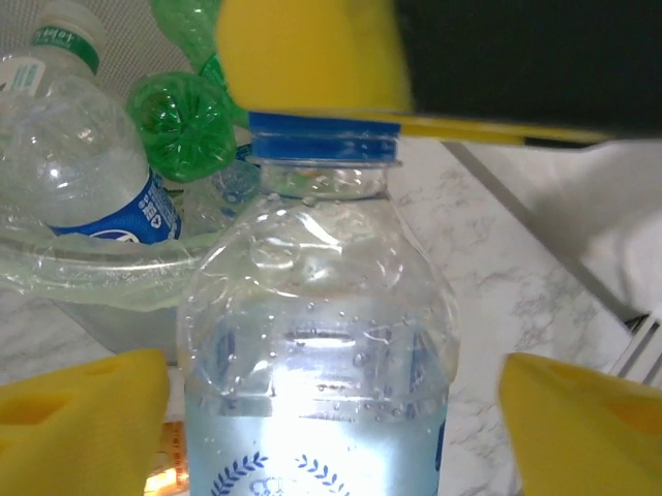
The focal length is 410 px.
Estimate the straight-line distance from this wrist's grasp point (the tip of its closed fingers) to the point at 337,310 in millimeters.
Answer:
14

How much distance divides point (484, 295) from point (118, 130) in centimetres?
49.6

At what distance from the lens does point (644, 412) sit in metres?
0.069

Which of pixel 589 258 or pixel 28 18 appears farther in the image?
pixel 589 258

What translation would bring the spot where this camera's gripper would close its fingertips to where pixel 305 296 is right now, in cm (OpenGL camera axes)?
(-0.7, 1.8, -0.1)

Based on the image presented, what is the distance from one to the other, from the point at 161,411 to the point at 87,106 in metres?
0.148

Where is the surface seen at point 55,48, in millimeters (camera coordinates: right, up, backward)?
(-172, 125, -252)

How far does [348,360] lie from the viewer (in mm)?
95

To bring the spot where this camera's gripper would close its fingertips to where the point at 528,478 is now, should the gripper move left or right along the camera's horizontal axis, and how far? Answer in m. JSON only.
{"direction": "right", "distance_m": 0.040}

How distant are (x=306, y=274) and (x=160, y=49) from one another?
33.1cm

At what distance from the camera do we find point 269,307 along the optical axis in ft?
0.316

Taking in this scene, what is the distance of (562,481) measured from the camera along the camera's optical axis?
7.0cm

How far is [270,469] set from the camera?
0.090 m

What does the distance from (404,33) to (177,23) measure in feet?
0.924

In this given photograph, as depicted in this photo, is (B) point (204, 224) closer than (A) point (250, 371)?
No

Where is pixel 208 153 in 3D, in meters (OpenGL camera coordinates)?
(-0.069, 0.053, -0.230)

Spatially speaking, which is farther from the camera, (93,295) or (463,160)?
(463,160)

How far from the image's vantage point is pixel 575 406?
0.219 ft

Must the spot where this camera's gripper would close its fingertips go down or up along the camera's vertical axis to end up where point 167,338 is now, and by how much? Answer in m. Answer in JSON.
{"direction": "down", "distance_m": 0.043}

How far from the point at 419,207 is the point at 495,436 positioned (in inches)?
12.52

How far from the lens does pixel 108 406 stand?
72 mm

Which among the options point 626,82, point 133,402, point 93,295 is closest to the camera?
point 626,82

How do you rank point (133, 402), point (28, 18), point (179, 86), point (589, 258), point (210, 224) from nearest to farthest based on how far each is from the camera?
point (133, 402) < point (179, 86) < point (210, 224) < point (28, 18) < point (589, 258)

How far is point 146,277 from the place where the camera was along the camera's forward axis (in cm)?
17.4

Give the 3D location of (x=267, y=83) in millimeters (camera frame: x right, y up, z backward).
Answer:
(-10, 26, -63)

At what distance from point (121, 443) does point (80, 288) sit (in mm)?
120

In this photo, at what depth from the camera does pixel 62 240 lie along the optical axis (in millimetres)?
168
